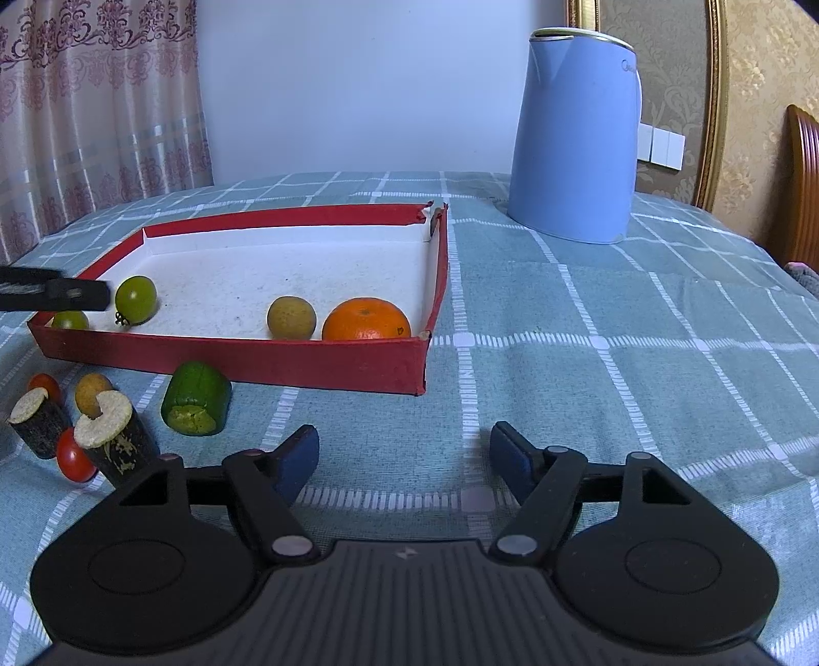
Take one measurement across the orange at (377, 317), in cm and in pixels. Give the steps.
True size: about 4.0 cm
Edges: (326, 319), (405, 316)
Size in the image = sqrt((405 - 326)^2 + (319 - 316)^2) = 79 px
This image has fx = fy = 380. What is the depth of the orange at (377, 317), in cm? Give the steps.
Distance = focal length * true size / size in the image = 380 * 4.0 / 79 = 19.2 cm
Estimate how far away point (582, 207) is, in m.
0.345
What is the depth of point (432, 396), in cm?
18.8
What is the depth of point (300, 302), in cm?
21.4
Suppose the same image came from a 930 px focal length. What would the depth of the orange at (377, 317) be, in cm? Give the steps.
Distance = focal length * true size / size in the image = 930 * 4.0 / 79 = 47.1 cm
